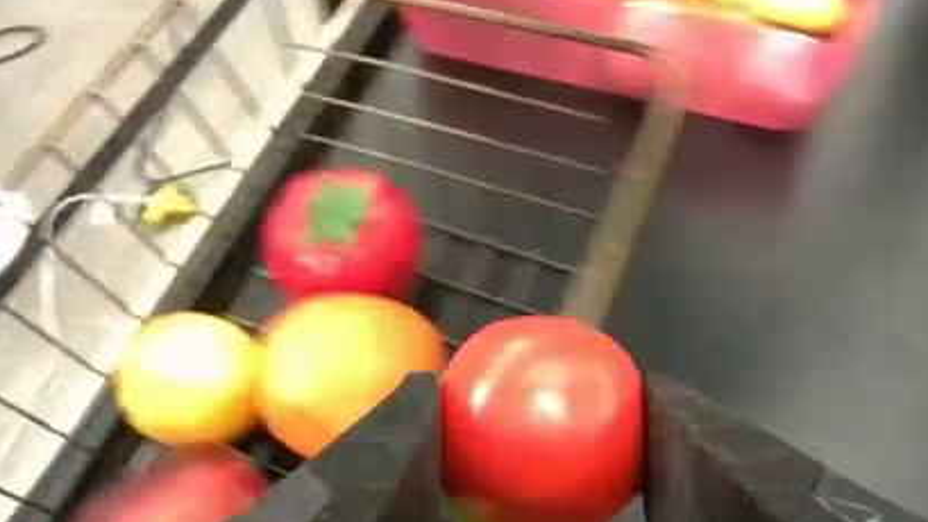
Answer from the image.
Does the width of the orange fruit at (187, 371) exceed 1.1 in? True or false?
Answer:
True.
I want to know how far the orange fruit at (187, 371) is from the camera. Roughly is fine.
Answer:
Roughly 28 cm.
